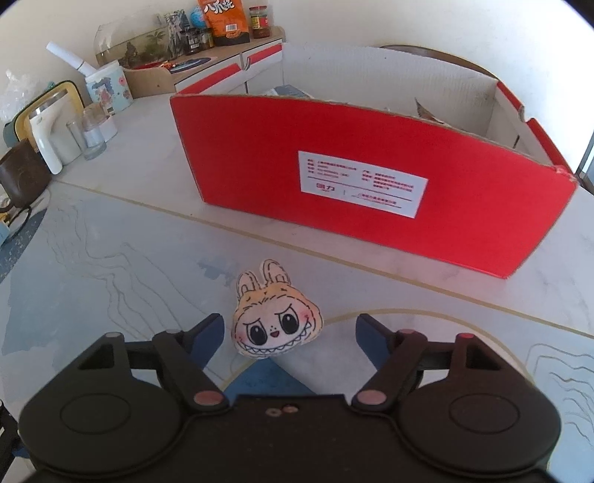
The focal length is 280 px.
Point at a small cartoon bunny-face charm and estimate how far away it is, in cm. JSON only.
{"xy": [275, 319], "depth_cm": 14.7}
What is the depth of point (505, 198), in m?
0.123
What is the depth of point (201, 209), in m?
0.246
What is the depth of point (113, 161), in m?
0.336
